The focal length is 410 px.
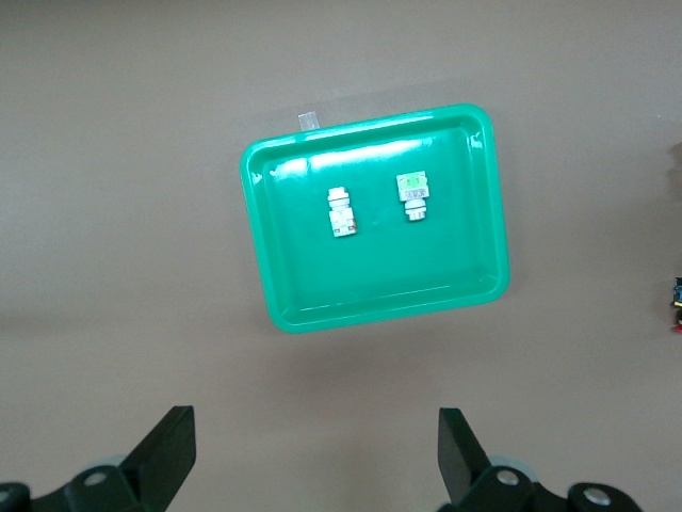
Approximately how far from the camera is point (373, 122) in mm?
538

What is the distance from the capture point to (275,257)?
56.9cm

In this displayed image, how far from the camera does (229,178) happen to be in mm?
570

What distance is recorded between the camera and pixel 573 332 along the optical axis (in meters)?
0.594

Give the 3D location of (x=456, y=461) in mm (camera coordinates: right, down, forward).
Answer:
(34, 61, 125)

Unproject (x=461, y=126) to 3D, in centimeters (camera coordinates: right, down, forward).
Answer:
(15.8, -18.0, 55.3)

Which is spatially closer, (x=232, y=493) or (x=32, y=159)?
(x=32, y=159)

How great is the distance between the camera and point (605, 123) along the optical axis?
0.552 m

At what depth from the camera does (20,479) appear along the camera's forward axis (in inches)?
25.25

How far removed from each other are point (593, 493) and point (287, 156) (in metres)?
0.521

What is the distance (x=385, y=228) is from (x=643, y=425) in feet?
1.601

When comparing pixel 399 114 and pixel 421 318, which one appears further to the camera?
pixel 421 318

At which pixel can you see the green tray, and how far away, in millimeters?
[373, 318], 566 millimeters

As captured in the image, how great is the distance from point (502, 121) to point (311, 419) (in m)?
0.505

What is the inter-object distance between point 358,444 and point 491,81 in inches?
21.68

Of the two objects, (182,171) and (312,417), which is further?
(312,417)

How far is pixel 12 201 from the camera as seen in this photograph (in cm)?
57.8

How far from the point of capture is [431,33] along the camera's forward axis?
21.21 inches
